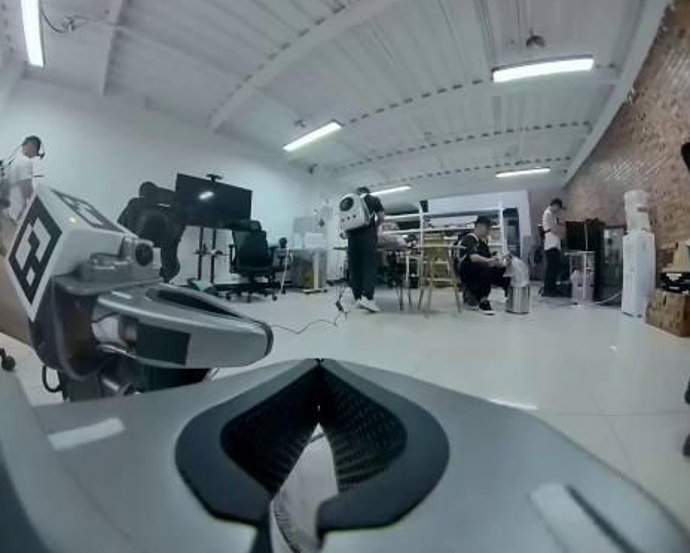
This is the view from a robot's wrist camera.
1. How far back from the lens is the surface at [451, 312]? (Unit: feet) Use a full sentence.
The surface at [451, 312] has a depth from the camera of 7.7 feet.
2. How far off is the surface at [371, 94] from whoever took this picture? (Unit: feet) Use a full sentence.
The z-distance from the camera to the surface at [371, 94] is 8.5 feet.
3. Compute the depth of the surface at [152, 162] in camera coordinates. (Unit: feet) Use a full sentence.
Relative to the camera, the surface at [152, 162] sits at a depth of 7.6 feet.
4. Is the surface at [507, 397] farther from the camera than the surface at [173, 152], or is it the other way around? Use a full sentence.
Given the surface at [507, 397] and the surface at [173, 152], the farther one from the lens is the surface at [173, 152].
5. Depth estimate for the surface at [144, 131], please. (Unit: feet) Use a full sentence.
The range from the camera to the surface at [144, 131] is 7.0 feet.
